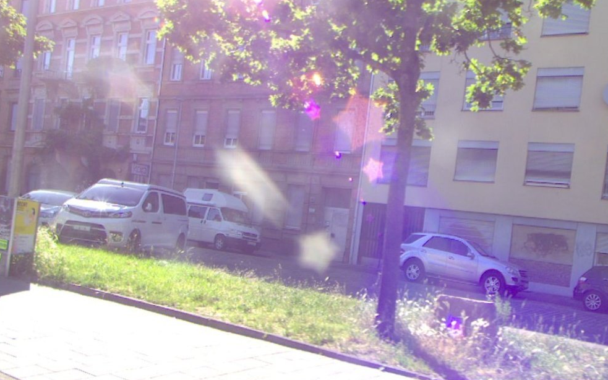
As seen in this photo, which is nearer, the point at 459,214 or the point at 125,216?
the point at 125,216

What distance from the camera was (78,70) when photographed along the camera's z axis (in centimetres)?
4116

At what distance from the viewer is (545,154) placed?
22.3 metres

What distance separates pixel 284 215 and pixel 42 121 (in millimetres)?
21287

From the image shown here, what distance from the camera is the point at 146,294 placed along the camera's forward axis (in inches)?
355

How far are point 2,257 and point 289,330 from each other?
5636 mm

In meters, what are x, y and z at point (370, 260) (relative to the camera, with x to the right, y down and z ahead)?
(2.97, 2.99, 26.70)

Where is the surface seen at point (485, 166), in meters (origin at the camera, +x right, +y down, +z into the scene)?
(7.21, -0.94, 23.75)

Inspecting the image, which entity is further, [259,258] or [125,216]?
[259,258]

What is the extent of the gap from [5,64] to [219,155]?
15197 mm

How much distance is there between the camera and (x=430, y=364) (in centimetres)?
606

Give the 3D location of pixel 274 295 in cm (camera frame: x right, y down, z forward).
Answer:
(-47, 168, 1012)

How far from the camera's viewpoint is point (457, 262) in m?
19.8

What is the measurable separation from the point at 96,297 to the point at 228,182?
2308cm

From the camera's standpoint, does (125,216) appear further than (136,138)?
No

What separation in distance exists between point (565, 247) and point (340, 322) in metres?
16.0

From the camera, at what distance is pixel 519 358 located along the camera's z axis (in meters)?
6.19

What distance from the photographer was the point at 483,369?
239 inches

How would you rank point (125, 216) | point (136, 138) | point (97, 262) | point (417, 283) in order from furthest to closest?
point (136, 138) > point (417, 283) > point (125, 216) > point (97, 262)

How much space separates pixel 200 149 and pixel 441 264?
56.9ft

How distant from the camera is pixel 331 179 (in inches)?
1109

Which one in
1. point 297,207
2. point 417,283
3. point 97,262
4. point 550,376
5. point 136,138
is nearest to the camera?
point 550,376

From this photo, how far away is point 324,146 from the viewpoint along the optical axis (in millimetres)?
28650
